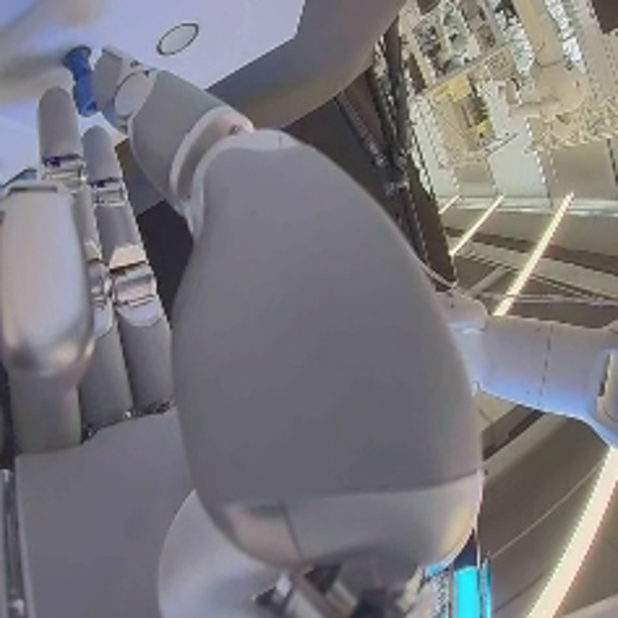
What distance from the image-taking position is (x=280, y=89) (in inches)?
14.21

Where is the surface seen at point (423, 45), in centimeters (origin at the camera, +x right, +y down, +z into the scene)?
(112.2, -173.8, 272.1)

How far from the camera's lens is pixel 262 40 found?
0.20 m

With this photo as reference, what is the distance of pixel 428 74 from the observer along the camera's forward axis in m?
2.78

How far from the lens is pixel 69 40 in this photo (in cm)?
8.7

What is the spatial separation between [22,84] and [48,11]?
0.121ft

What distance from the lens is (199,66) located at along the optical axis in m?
0.18

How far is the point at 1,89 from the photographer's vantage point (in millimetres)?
83

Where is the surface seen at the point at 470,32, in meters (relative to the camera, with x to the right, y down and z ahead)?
(1.589, -1.814, 2.672)

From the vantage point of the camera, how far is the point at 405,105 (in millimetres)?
647

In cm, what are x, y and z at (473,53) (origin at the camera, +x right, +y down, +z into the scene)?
(160.2, -168.1, 274.0)

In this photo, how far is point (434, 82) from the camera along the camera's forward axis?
278.6 cm

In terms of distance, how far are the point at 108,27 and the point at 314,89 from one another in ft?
1.39

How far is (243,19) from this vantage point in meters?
0.16

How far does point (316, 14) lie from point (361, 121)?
0.51 m

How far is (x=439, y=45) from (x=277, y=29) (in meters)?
3.25
